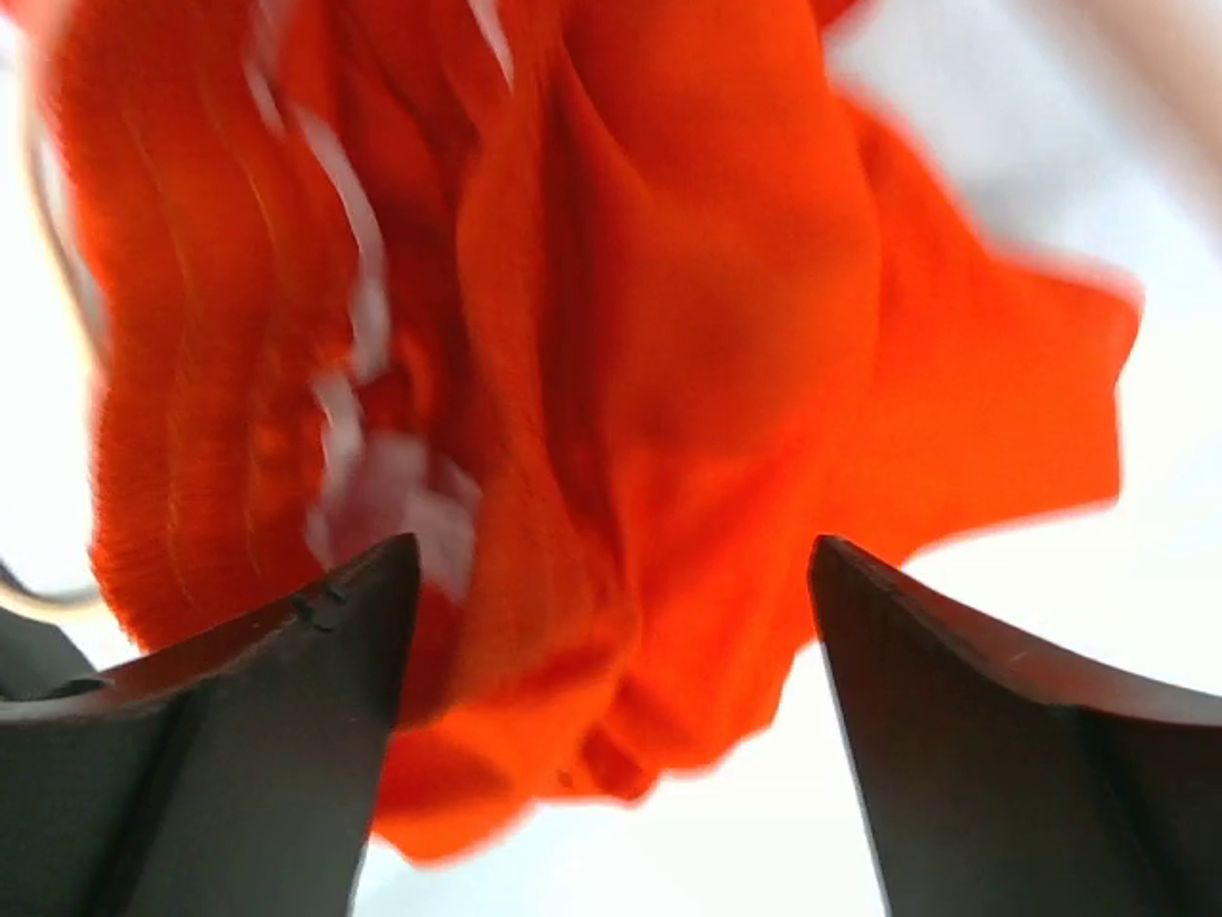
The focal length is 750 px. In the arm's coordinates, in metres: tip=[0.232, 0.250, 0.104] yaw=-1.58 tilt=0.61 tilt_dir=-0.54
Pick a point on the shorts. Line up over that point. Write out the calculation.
Shorts: pixel (631, 325)
Where the gripper would land: (570, 488)
Offset right in the image ≈ 0.015 m
Offset up in the image ≈ 0.037 m
Image right, in the arm's axes = (cos(yaw), sin(yaw)) = (cos(-1.58), sin(-1.58)) = (-0.009, -1.000)
Image up, in the arm's axes = (-sin(yaw), cos(yaw)) = (1.000, -0.009)
Move = offset right * image right + offset up * image up = 0.015 * (-0.009, -1.000) + 0.037 * (1.000, -0.009) = (0.037, -0.015) m
Target = tip + move = (0.232, 0.250) + (0.037, -0.015) = (0.269, 0.235) m
Distance to move = sqrt(0.037^2 + (-0.015)^2) = 0.040 m
Lined up already (within 0.02 m)? 0.040 >= 0.02, so no
